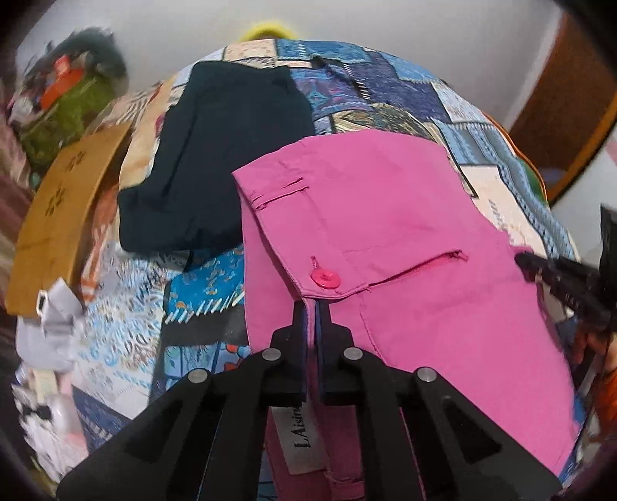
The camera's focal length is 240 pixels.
The dark garment at x=228, y=153 to pixel x=327, y=330, how far? No need to be exact. Answer: 239 mm
Along the optical axis, what's the offset from pixel x=327, y=330 to the pink button at x=326, y=278? No need to be exact. Answer: 36 mm
In terms of depth, which comes first from the camera: the dark garment at x=228, y=153 or pixel x=145, y=404? Answer: pixel x=145, y=404
